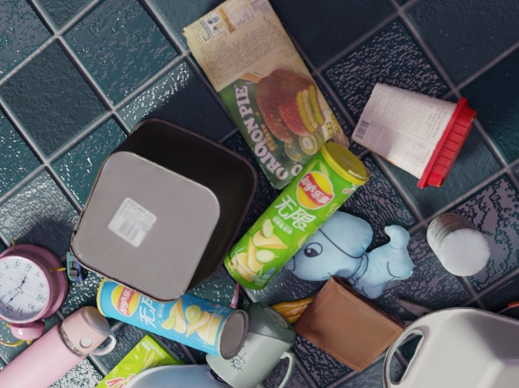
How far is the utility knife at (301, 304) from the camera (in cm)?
115.1
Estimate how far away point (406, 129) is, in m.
0.977
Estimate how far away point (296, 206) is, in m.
1.032
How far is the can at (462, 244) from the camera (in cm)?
103.7
